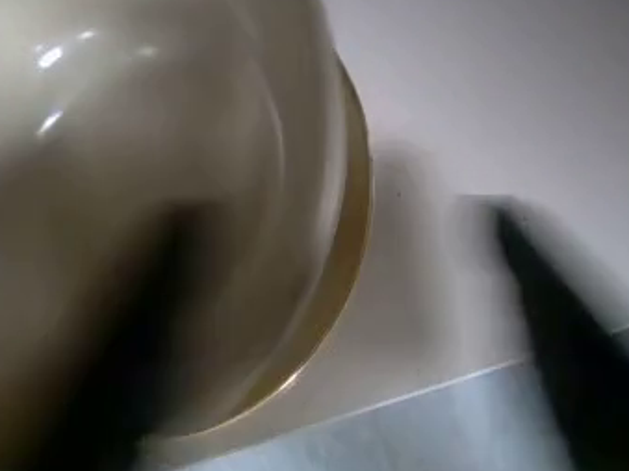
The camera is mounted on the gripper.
Say which is more distant from the camera: the bowl @ 60,173 or the spot at pixel 347,332.

The spot at pixel 347,332

Note to self: check how much farther the spot at pixel 618,36 is from the camera than the spot at pixel 243,151. (Unit: inches)

1.6in

What is the distance between the camera and the spot at pixel 594,140 in inches?

7.6in

Does the camera see the spot at pixel 167,186 at a greater distance than the spot at pixel 481,19?

No

